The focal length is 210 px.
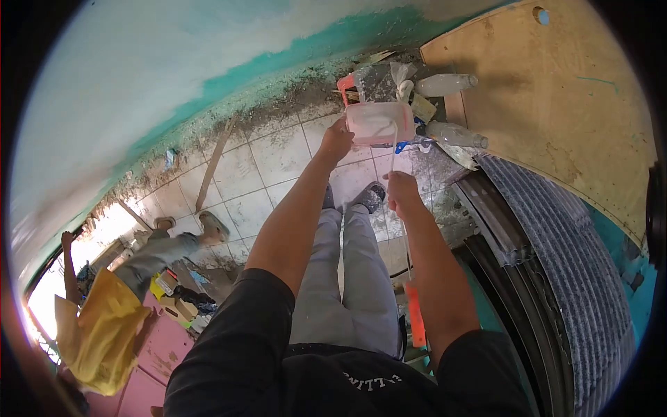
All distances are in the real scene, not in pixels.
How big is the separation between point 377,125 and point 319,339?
23.61 inches

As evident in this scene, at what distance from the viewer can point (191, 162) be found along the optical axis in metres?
1.052

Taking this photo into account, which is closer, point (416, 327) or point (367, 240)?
point (416, 327)

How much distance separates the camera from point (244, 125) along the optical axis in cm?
98.4

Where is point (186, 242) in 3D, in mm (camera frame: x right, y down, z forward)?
(-865, 154, 995)

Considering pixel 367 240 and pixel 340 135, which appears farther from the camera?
pixel 367 240

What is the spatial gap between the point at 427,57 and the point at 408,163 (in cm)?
59.0

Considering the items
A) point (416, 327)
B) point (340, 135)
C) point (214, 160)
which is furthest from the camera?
point (214, 160)

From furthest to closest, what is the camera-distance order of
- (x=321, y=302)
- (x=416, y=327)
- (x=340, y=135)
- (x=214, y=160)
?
1. (x=214, y=160)
2. (x=321, y=302)
3. (x=340, y=135)
4. (x=416, y=327)

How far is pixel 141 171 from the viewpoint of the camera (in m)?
1.045

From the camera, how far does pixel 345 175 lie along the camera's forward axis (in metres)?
1.117

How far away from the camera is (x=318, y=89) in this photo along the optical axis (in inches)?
35.95

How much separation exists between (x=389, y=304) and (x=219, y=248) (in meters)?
1.198

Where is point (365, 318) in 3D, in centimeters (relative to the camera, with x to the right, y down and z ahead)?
(8.0, 28.9, 54.9)

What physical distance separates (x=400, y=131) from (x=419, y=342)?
1.828 feet

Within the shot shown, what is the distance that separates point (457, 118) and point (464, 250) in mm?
1255

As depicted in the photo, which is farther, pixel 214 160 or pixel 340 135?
pixel 214 160

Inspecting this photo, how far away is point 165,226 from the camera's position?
1.176 metres

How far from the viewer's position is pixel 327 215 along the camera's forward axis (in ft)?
3.605

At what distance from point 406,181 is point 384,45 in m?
0.753

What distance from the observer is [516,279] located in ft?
2.342

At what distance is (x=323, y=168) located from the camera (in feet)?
1.276

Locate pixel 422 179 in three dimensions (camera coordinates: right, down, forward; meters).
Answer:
(0.485, -0.203, 1.135)
